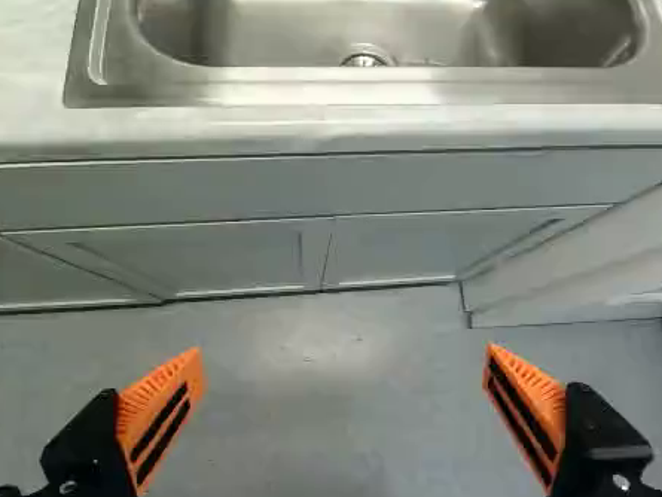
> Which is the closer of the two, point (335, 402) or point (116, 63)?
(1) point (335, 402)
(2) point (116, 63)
2
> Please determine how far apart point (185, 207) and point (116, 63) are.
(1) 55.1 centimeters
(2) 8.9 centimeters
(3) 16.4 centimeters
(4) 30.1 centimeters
3
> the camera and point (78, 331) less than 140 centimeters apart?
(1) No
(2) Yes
2
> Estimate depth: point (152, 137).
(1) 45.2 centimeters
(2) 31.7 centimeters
2
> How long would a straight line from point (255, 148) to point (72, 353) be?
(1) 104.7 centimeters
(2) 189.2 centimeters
1
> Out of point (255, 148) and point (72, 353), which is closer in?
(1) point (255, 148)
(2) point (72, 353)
1
